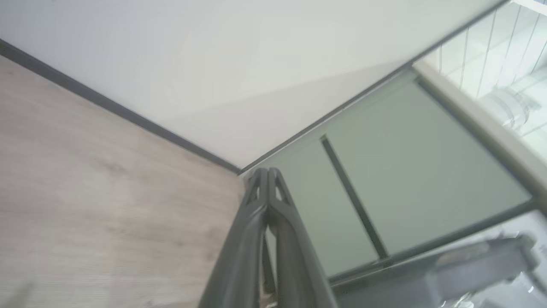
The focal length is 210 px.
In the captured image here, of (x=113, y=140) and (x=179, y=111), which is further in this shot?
(x=179, y=111)

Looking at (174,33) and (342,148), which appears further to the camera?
(342,148)

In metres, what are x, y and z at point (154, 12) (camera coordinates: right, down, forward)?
(-0.303, -0.384, 0.519)

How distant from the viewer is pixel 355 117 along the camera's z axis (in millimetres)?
848

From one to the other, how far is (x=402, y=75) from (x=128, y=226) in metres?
1.019

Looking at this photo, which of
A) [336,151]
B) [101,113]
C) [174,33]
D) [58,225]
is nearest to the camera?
[58,225]

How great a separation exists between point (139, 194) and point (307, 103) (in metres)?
0.685

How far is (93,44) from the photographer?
1.805 feet

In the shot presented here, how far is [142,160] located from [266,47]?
54.7 centimetres

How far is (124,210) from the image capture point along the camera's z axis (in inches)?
21.85

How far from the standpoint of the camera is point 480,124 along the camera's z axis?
0.565 m

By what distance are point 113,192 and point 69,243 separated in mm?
164

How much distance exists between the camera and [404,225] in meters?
0.623

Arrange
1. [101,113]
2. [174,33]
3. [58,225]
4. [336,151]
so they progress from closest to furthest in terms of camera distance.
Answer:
[58,225] → [174,33] → [101,113] → [336,151]

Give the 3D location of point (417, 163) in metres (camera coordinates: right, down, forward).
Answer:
(0.451, 0.001, 0.648)

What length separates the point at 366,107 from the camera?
0.830m

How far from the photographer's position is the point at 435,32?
69.1 centimetres

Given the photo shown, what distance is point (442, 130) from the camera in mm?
628

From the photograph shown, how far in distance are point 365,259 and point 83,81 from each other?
1.044m

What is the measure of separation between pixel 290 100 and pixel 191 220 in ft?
1.897

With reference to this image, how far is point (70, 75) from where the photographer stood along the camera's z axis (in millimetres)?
606

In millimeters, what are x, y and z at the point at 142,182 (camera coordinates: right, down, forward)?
(-405, 60, 645)

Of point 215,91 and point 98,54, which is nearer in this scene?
point 98,54
